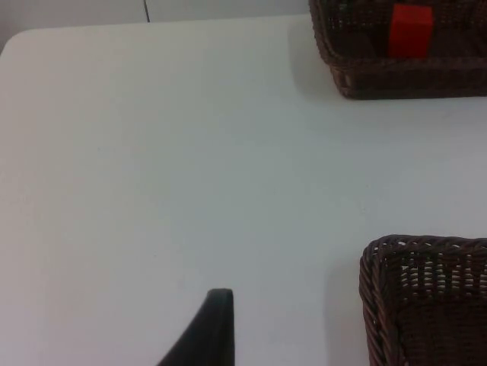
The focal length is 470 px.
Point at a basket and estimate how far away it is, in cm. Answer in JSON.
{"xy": [423, 284], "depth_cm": 41.4}
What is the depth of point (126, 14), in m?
0.726
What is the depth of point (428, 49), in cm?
65.8
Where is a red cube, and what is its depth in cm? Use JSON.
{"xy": [412, 24], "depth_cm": 59.7}
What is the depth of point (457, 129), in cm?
57.3
